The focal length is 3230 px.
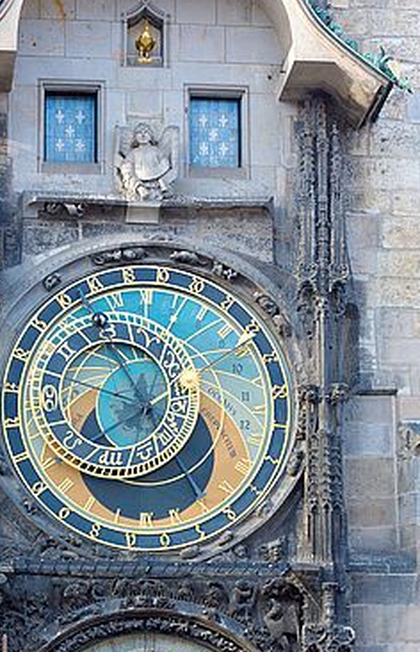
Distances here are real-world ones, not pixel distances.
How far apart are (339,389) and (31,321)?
1.74m

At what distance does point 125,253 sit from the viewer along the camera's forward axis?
17998mm

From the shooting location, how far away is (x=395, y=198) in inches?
725

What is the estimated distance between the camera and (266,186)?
1835 centimetres

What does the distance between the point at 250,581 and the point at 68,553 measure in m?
0.99

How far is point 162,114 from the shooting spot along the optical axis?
60.4 ft

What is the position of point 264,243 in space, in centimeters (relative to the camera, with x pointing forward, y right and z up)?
(1820, 31, 47)

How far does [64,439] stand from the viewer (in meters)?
17.6

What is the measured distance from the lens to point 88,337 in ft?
58.5

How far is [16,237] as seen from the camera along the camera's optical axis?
18.0 m

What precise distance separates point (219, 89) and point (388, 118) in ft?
3.23

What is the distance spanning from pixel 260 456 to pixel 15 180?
6.92 ft

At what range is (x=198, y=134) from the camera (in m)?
18.4

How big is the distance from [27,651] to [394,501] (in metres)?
2.23

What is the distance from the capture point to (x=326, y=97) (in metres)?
18.4

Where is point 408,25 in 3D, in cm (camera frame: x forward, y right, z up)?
(1873, 115, 173)

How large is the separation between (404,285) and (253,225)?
0.92m

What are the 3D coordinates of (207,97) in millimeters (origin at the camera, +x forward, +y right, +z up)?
(18519, -15, 1307)
